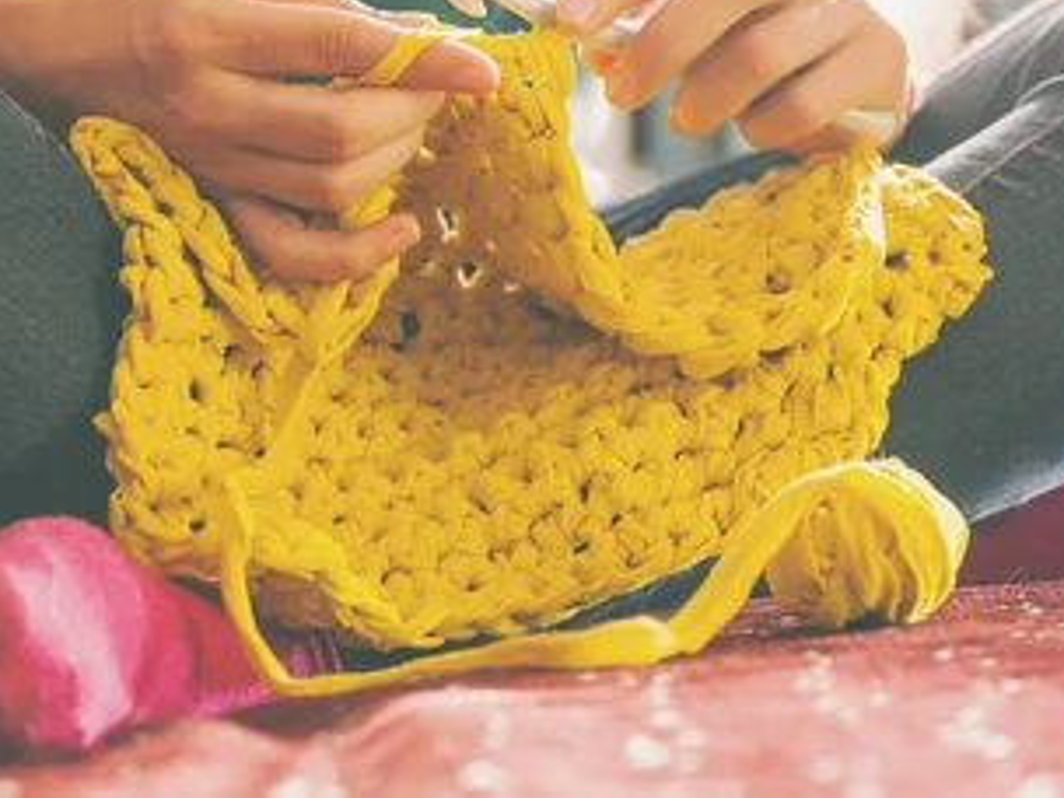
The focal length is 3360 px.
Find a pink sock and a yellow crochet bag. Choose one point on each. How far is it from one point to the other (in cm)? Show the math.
Pink sock: at (89, 645), depth ≈ 108.3 cm
Yellow crochet bag: at (537, 393), depth ≈ 125.1 cm
Gap in the image plane ≈ 16.2 cm
Depth gap = 125.1 − 108.3 = 16.8 cm
Total distance = √(gap in the image plane² + depth gap²) = √(16.2² + 16.8²) = 23.3 cm
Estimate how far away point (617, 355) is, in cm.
125.1
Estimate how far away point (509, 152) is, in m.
1.217
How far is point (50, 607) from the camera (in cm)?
107.3
